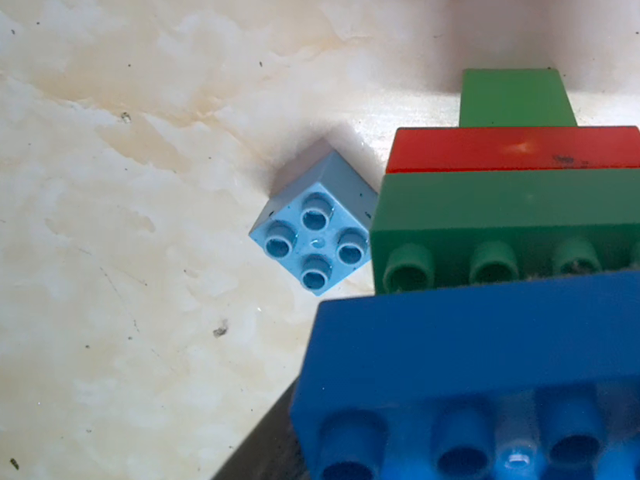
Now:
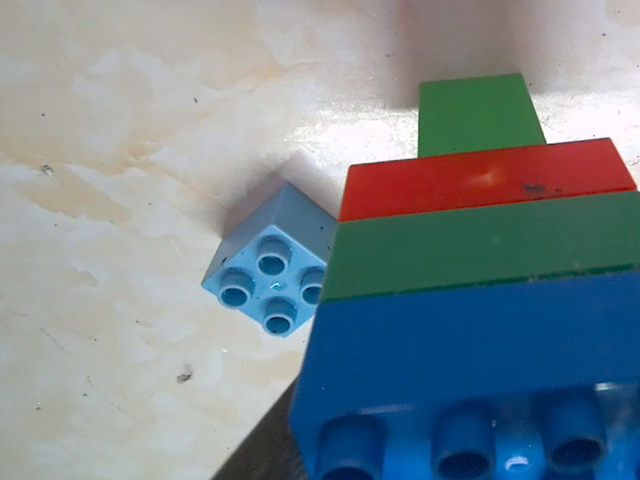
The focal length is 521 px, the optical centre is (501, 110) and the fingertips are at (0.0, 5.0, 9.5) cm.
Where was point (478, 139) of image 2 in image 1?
[514, 117]
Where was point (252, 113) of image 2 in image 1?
[309, 80]
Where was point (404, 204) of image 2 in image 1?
[444, 163]
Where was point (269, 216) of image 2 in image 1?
[314, 177]
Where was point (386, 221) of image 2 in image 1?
[426, 176]
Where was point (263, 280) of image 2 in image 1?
[305, 236]
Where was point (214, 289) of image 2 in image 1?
[260, 239]
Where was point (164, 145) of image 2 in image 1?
[229, 103]
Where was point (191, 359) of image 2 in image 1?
[228, 314]
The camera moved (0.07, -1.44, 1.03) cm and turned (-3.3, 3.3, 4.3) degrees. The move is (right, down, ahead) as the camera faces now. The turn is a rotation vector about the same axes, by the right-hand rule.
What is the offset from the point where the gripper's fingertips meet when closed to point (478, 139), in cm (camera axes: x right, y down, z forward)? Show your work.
Same point in image 1: (514, 117)
Lens distortion: small
With the camera's turn undone = (514, 117) rotated by (3.3, -3.3, -4.3) degrees = (483, 87)
Disparity in y = 87 - 139 = -52 px
Pixels from centre = 87 - 110 = -23 px
Depth = (focal length * move down - pixels from centre * move ahead) / disparity = (521 * (-1.44) - (-23) * 1.03) / (-52) = (-750.24 - (-23.69)) / (-52) = -726.55 / (-52) = 14.0 cm
Right of the camera = (x - centre x) * depth / focal length = (478 - 501) * 14.0 / 521 = -0.6 cm
Down from the camera = (y - centre y) * depth / focal length = (139 - 110) * 14.0 / 521 = 0.8 cm
Offset = (right, down, depth) - fingertips = (-0.6, 0.8, 14.0) - (0.0, 5.0, 9.5) = (-0.6, -4.2, 4.5) cm
Between the fingers? no
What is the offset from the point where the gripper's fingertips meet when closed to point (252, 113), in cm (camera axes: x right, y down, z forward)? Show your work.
Same point in image 1: (309, 80)
Lens distortion: small
With the camera's turn undone = (309, 80) rotated by (3.3, -3.3, -4.3) degrees = (270, 65)
Disparity in y = 65 - 113 = -48 px
Pixels from centre = 65 - 110 = -45 px
Depth = (focal length * move down - pixels from centre * move ahead) / disparity = (521 * (-1.44) - (-45) * 1.03) / (-48) = (-750.24 - (-46.35)) / (-48) = -703.89 / (-48) = 14.7 cm
Right of the camera = (x - centre x) * depth / focal length = (252 - 501) * 14.7 / 521 = -7.0 cm
Down from the camera = (y - centre y) * depth / focal length = (113 - 110) * 14.7 / 521 = 0.1 cm
Offset = (right, down, depth) - fingertips = (-7.0, 0.1, 14.7) - (0.0, 5.0, 9.5) = (-7.0, -4.9, 5.2) cm
Between the fingers? no
